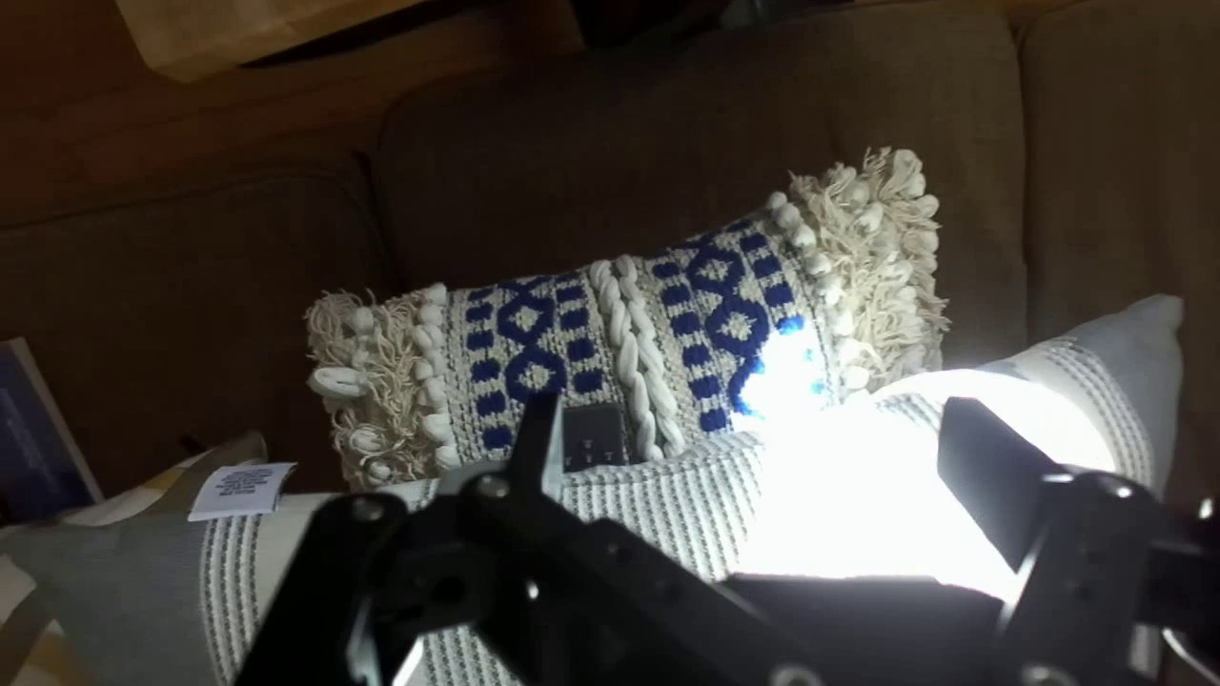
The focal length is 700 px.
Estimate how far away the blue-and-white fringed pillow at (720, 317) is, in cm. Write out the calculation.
Real span: about 43.9 cm
Endpoints: (332, 420), (935, 261)
Span in pixels = sqrt((935 - 332)^2 + (420 - 261)^2) = 624 px
Distance = focal length * real span / span in pixels = 700 * 43.9 / 624 = 49.2 cm
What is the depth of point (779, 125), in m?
0.55
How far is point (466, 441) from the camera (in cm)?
45.2
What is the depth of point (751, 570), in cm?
33.6
